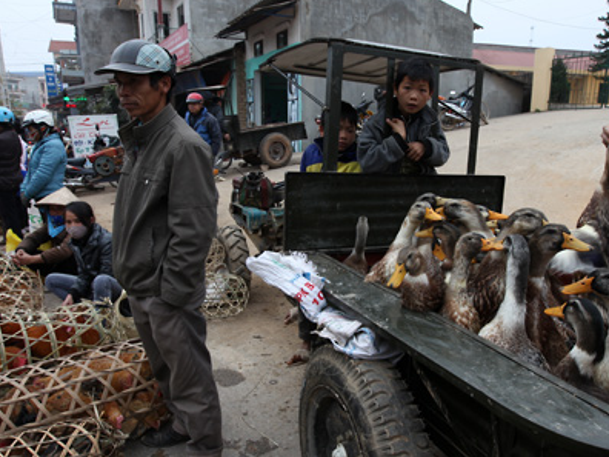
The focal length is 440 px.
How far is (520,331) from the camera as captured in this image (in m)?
1.70

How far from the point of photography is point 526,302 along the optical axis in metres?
1.99

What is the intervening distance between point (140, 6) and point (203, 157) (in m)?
27.0

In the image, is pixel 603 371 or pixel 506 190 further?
pixel 506 190

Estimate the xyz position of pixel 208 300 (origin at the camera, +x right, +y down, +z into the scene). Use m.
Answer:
(-0.93, 0.69, 4.21)

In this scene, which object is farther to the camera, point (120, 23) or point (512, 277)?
point (120, 23)

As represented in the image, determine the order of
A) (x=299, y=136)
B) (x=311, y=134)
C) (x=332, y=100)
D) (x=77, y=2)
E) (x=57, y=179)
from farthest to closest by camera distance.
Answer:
(x=77, y=2) → (x=311, y=134) → (x=299, y=136) → (x=57, y=179) → (x=332, y=100)

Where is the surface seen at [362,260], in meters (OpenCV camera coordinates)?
(0.37, 0.20, 2.87)

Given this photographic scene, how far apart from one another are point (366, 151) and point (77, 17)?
3246 centimetres

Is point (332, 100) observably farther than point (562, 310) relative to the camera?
Yes

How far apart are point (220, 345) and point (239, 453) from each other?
1.30 meters

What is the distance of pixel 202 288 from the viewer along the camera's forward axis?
2181 millimetres

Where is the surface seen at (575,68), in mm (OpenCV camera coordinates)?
(10310, -6110, 16953)

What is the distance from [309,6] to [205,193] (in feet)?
45.0

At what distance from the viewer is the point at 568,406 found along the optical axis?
1.16 m

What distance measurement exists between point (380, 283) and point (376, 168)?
982mm

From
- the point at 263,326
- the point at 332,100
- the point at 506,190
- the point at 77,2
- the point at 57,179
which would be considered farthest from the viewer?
the point at 77,2

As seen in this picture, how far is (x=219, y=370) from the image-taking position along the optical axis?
11.0 feet

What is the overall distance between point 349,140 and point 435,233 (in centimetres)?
189

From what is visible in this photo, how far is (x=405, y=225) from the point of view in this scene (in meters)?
2.46

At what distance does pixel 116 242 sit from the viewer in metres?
2.24

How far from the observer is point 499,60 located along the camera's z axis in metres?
30.4

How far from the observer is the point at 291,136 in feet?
41.2
